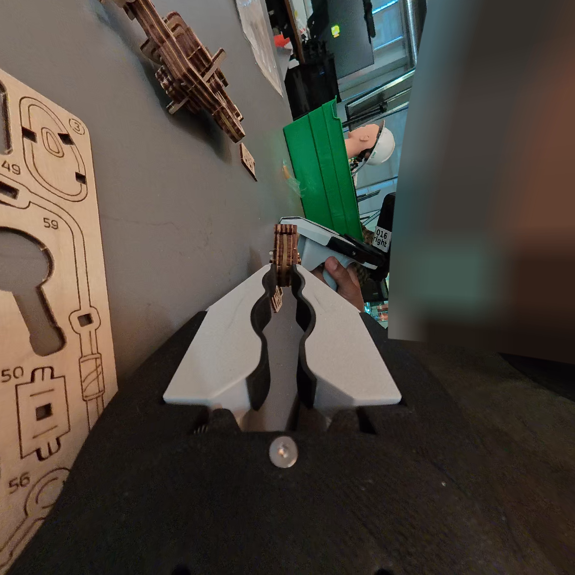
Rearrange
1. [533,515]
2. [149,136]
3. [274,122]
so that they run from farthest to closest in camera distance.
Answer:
[274,122]
[533,515]
[149,136]

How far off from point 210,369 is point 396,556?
5.6 centimetres

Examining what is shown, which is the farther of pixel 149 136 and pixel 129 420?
pixel 149 136

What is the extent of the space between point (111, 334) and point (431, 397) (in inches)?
3.91

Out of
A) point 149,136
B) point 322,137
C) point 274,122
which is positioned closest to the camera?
point 149,136

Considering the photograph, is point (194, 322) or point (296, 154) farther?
point (296, 154)

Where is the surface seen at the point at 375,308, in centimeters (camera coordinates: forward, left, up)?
(420.7, -153.8, -36.8)

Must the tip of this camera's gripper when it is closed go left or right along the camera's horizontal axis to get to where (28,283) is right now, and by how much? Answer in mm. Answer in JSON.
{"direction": "left", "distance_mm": 69}

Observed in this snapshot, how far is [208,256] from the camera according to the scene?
0.147 meters

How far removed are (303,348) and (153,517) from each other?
51 millimetres

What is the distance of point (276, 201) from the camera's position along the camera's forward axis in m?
0.314

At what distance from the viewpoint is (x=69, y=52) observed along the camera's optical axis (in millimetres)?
88

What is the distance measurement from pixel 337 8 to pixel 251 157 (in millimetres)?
6696

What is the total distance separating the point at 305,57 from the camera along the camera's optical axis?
9.204ft

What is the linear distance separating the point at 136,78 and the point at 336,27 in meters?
6.683

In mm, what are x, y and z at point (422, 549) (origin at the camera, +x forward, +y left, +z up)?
(39, -22, -42)

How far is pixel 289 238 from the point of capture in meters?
0.156

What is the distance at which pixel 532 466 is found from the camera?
0.552 ft

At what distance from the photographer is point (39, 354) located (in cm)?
6.4

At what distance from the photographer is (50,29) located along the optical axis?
0.083 meters

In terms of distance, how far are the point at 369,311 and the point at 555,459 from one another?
4.193m

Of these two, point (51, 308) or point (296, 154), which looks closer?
point (51, 308)

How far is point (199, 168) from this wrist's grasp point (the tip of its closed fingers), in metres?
0.085

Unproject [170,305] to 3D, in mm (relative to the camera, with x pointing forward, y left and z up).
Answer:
(111, 54, -8)

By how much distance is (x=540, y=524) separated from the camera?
0.502ft

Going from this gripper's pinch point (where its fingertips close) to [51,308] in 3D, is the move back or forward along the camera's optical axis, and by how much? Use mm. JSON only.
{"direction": "back", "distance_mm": 85}

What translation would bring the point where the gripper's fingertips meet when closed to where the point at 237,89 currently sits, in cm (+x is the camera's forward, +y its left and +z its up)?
(10.2, 5.3, 19.4)
